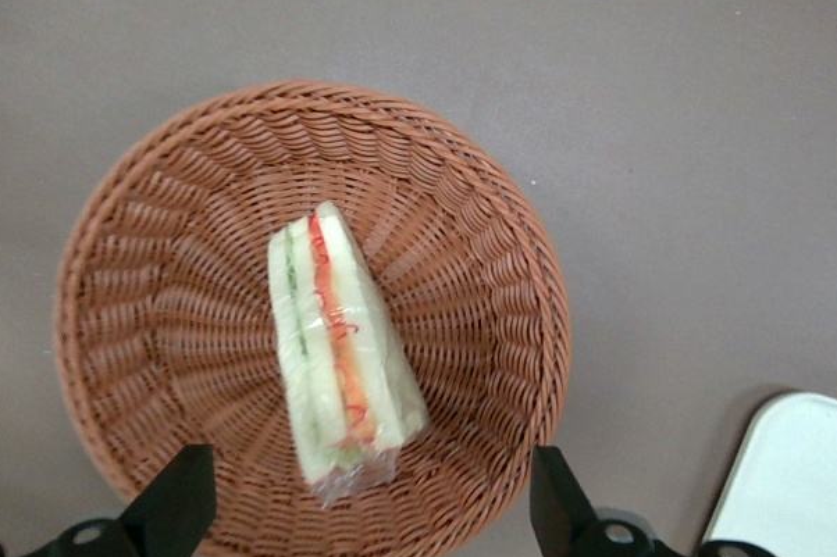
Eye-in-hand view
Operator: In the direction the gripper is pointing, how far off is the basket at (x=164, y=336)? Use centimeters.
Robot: 18.5 cm in the pointing direction.
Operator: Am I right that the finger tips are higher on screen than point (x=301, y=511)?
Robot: Yes.
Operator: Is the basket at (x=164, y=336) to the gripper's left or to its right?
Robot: That's left.
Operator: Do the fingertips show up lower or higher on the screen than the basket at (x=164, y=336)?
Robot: The fingertips are lower in the shot.
